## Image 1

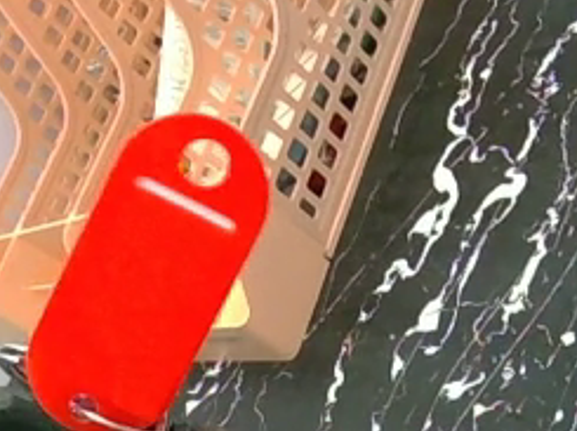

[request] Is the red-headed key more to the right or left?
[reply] left
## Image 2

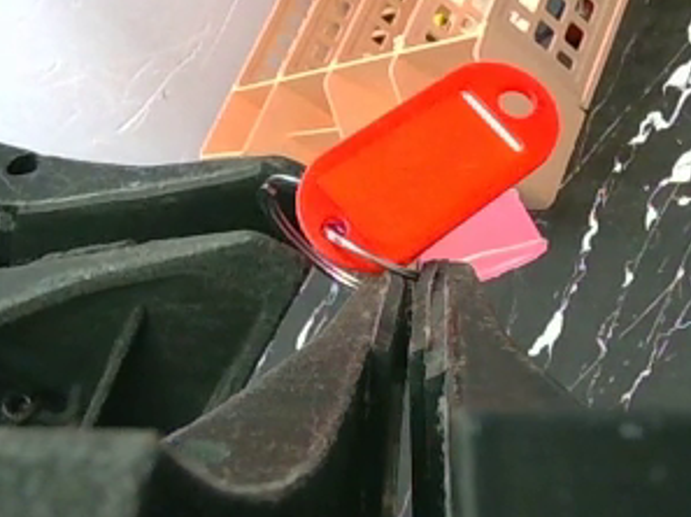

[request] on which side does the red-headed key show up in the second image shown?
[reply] right
